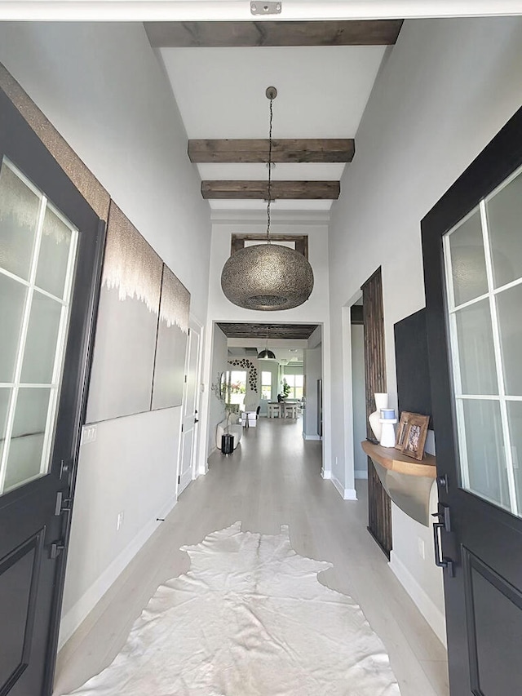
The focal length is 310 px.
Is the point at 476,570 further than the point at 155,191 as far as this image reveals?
No

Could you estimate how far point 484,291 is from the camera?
3.95ft

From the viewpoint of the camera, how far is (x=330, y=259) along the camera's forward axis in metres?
5.27

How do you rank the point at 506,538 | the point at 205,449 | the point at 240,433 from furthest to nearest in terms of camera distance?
the point at 240,433 > the point at 205,449 > the point at 506,538

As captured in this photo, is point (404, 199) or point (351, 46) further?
point (351, 46)

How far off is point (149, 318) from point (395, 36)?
3249 millimetres

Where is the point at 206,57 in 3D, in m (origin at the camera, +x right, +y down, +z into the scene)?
(-0.53, -2.84, 3.01)

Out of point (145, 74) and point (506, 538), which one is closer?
point (506, 538)

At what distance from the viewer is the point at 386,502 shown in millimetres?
2697

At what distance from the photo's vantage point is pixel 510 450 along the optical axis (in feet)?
3.59

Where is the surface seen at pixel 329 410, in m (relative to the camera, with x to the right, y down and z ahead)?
(1.12, 1.01, 4.99)

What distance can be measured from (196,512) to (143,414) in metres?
1.43

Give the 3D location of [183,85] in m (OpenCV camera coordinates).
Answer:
(-0.84, -2.83, 3.31)

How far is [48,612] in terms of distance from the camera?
133 cm

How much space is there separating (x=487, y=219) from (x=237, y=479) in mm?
4490

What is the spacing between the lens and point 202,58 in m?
3.02

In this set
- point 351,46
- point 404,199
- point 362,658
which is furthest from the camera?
point 351,46

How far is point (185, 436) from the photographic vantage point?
427cm

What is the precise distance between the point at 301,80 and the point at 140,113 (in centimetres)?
176

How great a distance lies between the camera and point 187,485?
14.2ft

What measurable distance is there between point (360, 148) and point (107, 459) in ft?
13.9

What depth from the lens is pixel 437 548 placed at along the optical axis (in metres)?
1.28

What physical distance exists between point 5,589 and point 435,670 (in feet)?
6.49
